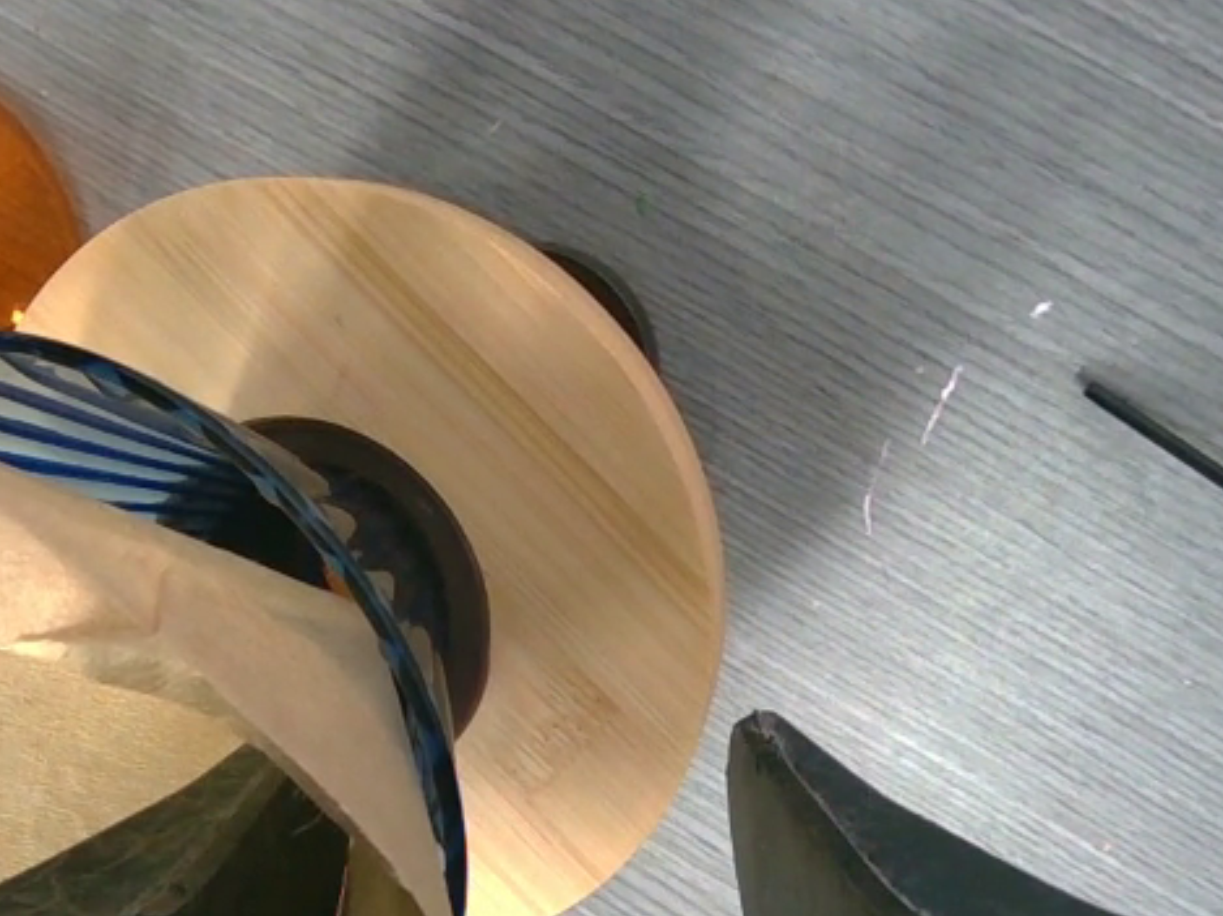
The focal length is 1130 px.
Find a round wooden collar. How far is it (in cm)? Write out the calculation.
Location: (332, 301)
Opposite edges: (219, 183), (668, 804)
Apparent size = sqrt((668 - 219)**2 + (804 - 183)**2) = 766 px
Physical size ~ 10.5 cm
Depth = focal length * physical size / apparent size = 1130 * 10.5 / 766 = 15.5 cm
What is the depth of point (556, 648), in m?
0.159
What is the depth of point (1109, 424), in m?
0.216
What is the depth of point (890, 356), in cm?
22.3
